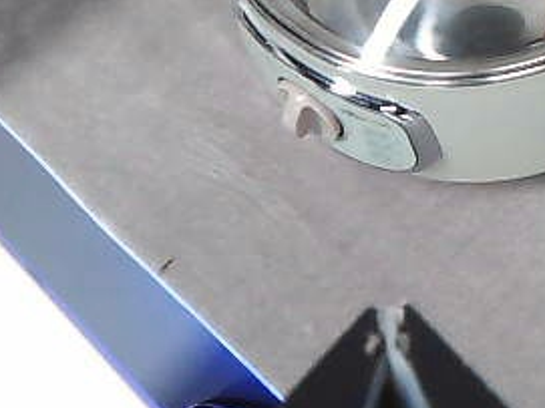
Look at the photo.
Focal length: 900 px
Tell me how far into the scene the spot at (x=497, y=380) sits, measured from the camera. (in inches)
17.9 in
Depth of the spot at (x=177, y=3) from the viewer? (in inches)
23.0 in
Let me check the distance from the spot at (x=143, y=1) to the spot at (x=497, y=380). (in inches)
12.8 in
Is the spot at (x=264, y=65) farther from the camera than the spot at (x=19, y=360), or is it the other way around?
the spot at (x=19, y=360)
How long would a straight line from the spot at (x=177, y=3) to the spot at (x=264, y=65) be? (in inches)
6.3 in
Please tell me the depth of the spot at (x=286, y=306) as seen from the camera. (in inches)
19.6 in
What's the z-distance of the spot at (x=49, y=55) from the camera? (in inches)
23.5 in
How far is the spot at (x=49, y=55) to the spot at (x=286, y=306)? (in inches)
9.2 in
